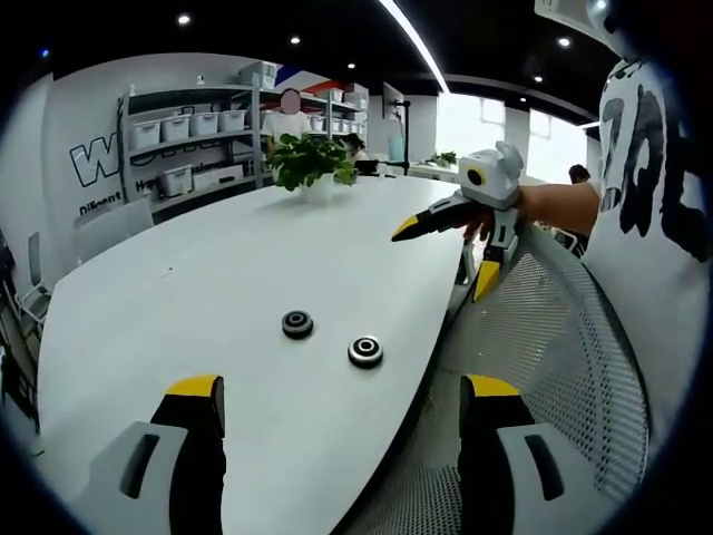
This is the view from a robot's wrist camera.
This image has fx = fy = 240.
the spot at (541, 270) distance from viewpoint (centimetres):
20.1
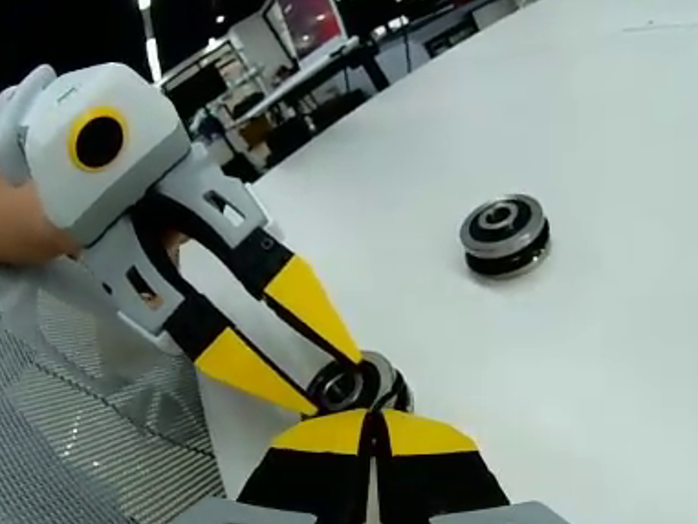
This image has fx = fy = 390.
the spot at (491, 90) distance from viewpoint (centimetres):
37.0
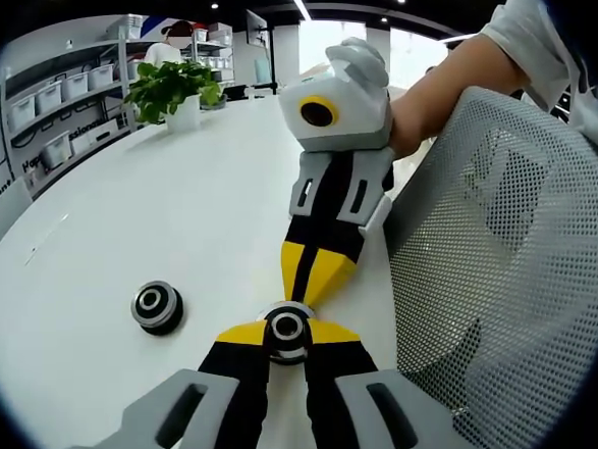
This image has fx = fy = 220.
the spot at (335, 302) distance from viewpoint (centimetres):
15.7
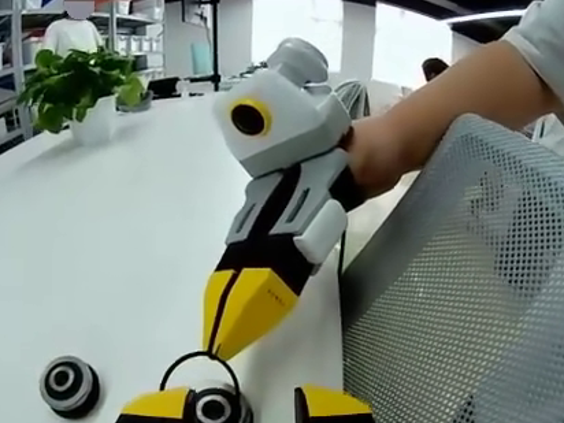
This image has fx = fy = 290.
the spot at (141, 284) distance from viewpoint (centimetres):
23.3
